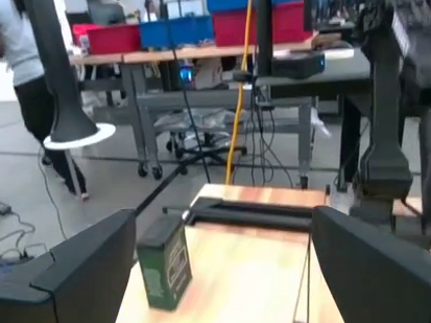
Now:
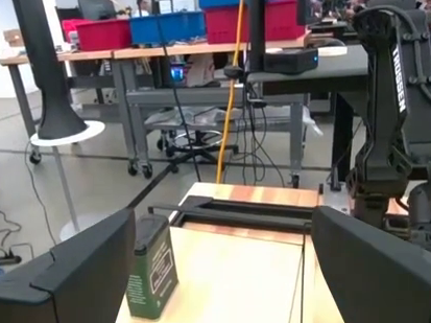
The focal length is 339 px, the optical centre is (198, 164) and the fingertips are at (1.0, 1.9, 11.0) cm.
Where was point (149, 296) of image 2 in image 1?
[167, 289]
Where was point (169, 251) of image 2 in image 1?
[184, 249]
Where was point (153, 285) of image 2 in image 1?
[170, 280]
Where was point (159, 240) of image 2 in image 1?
[174, 238]
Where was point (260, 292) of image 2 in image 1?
[268, 286]
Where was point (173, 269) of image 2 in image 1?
[187, 265]
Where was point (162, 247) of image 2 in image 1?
[177, 244]
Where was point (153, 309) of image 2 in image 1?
[170, 302]
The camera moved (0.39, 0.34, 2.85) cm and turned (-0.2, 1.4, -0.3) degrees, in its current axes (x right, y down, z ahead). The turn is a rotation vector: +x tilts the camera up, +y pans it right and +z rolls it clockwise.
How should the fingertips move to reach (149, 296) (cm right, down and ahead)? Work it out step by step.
Same point in image 1: (167, 289)
Lens distortion: small
Without the rotation = (167, 289) rotated by (0.2, -1.4, 0.3) degrees = (158, 288)
Shift in x = 158 - 149 = 9 px, too small to triangulate
Estimated depth ≈ 30.3 cm
Right of the camera = (x - centre x) · depth / focal length = (149 - 198) · 30.3 / 339 = -4.4 cm
Down from the camera = (y - centre y) · depth / focal length = (296 - 164) · 30.3 / 339 = 11.8 cm
Offset = (right, down, depth) - fingertips = (-4.4, 11.8, 30.3) - (1.0, 1.9, 11.0) = (-5.4, 9.9, 19.3) cm
Would the fingertips close on that exact spot? no
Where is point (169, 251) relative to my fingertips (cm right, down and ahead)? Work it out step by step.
Same point in image 1: (184, 249)
Lens distortion: small
Without the rotation = (184, 249) rotated by (0.2, -1.4, 0.3) degrees = (175, 248)
Shift in x = 175 - 169 = 6 px, too small to triangulate
Estimated depth ≈ 33.4 cm
Right of the camera = (x - centre x) · depth / focal length = (169 - 198) · 33.4 / 339 = -2.9 cm
Down from the camera = (y - centre y) · depth / focal length = (251 - 164) · 33.4 / 339 = 8.6 cm
Offset = (right, down, depth) - fingertips = (-2.9, 8.6, 33.4) - (1.0, 1.9, 11.0) = (-3.9, 6.7, 22.4) cm
Would the fingertips close on that exact spot? no
